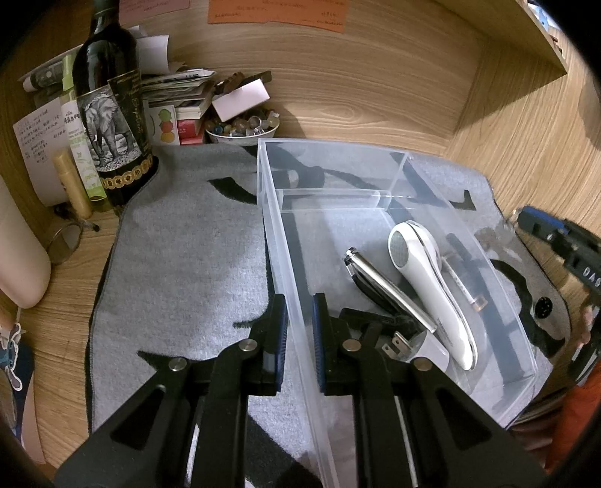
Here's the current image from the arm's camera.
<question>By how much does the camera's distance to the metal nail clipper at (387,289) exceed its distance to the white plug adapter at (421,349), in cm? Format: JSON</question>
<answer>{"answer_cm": 4.5}</answer>
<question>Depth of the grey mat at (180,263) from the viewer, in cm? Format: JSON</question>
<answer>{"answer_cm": 18.0}</answer>
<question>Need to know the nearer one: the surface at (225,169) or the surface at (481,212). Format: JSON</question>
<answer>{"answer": "surface at (225,169)"}</answer>
